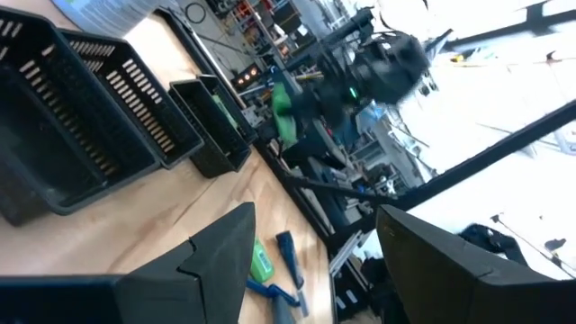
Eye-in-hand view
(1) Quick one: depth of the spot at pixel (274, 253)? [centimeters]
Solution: 53.1 cm.
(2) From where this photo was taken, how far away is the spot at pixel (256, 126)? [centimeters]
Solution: 77.0 cm.
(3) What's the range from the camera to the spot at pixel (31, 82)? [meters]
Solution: 0.257 m.
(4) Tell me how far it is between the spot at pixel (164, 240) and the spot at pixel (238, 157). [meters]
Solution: 0.236 m.
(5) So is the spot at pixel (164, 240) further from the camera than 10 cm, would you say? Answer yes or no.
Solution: Yes.
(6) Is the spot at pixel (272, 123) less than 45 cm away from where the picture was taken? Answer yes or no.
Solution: No.
